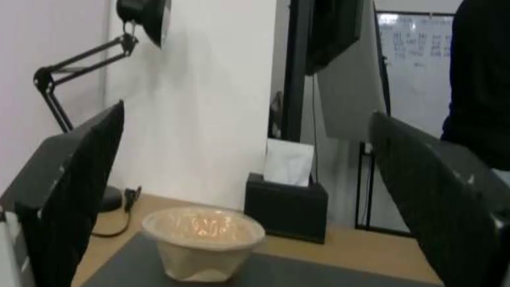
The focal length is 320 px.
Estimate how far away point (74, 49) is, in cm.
100.1
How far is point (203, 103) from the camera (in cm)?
97.6
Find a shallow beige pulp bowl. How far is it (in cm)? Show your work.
Pixel: (213, 251)
Endpoints: (157, 244), (256, 244)
Apparent size = 256 - 157 = 99 px
True size ≈ 16.0 cm
Distance from the camera = focal length · true size / apparent size = 320 · 16.0 / 99 = 51.7 cm
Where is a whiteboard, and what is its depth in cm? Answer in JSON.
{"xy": [416, 40], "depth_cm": 264.4}
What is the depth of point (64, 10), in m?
1.003
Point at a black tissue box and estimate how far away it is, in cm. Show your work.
Pixel: (292, 211)
Endpoints: (244, 201), (326, 214)
Apparent size = √((326 - 244)² + (214 - 201)²) = 83 px
True size ≈ 19.5 cm
Distance from the camera = focal length · true size / apparent size = 320 · 19.5 / 83 = 75.2 cm
